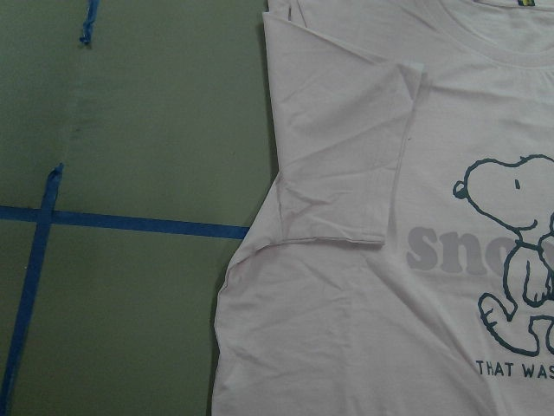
From where this photo was taken, how far away is the point at (x=334, y=283)?
Answer: About 31.4cm
From where this photo was taken, how far away is the point at (x=525, y=13)?
Answer: About 40.1cm
From where this photo was taken, how far away is the point at (x=331, y=78)?
Answer: About 35.9cm
From where this photo was taken, how far away is the point at (x=177, y=255)?
Answer: About 30.7cm
From where this photo was taken, how far away is the point at (x=235, y=195)?
Answer: About 32.3cm
From where this photo was taken, how far away is the point at (x=409, y=144)?
Answer: About 35.2cm
If I'm looking through this camera, how far away is the point at (x=149, y=175)?
Answer: About 31.9cm
